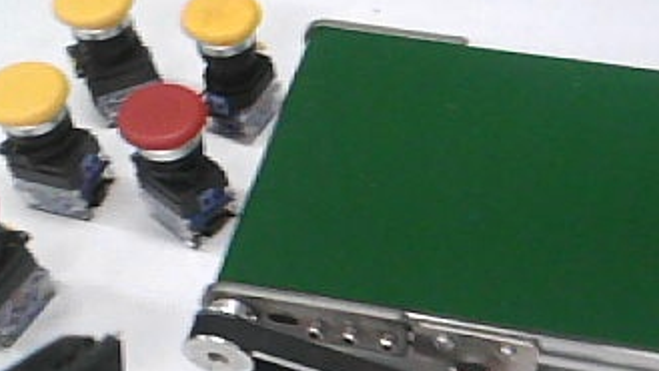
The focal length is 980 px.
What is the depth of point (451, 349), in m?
0.381
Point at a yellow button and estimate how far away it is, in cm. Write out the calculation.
Location: (221, 17)
Endpoints: (183, 17), (261, 17)
Apparent span = 261 - 183 = 78 px
Real span: about 3.7 cm
Distance from the camera = focal length * real span / apparent span = 980 * 3.7 / 78 = 46.5 cm
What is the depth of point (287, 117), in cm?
43.9
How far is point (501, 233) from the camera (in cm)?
40.0
